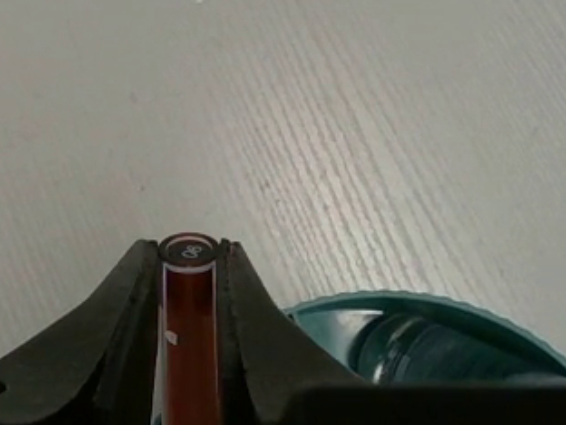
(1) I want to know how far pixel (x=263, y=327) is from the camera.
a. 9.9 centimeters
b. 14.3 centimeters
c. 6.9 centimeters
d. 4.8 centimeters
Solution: a.
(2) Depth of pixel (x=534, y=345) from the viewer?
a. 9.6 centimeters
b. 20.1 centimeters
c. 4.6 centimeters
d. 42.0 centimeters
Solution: b.
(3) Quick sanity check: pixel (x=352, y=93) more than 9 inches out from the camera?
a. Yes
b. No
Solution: a.
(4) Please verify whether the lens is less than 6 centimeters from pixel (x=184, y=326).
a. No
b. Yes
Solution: a.
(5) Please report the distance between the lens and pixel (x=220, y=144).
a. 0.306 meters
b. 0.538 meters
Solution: a.
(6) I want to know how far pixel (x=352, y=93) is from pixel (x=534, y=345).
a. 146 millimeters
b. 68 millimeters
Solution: a.
